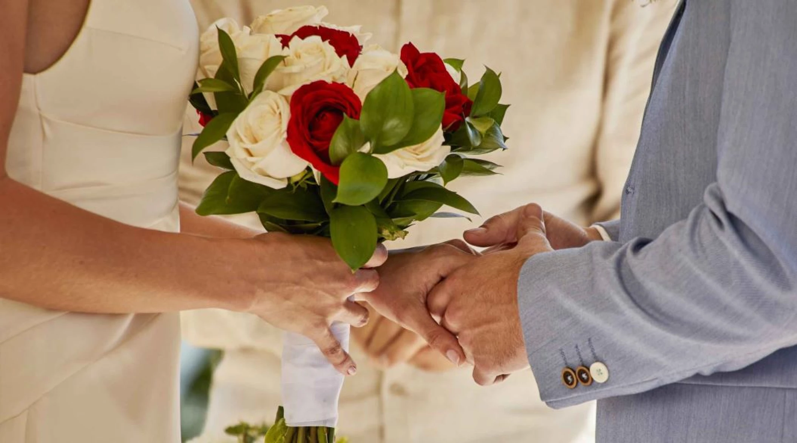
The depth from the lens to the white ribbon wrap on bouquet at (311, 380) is 1260 millimeters.
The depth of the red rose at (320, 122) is 1098 millimeters.
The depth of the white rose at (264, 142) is 1091 millimeters.
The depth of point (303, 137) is 1094 millimeters.
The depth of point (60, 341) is 1132 millimeters.
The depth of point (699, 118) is 1132 millimeters.
